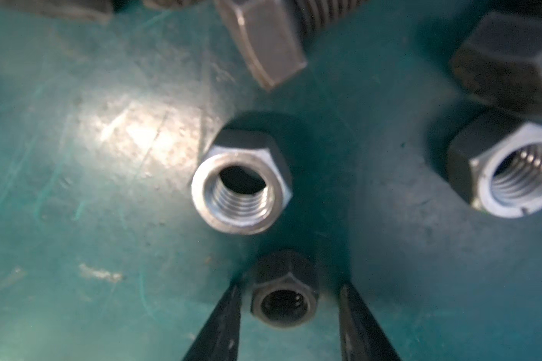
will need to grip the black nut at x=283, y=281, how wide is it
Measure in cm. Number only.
1.9
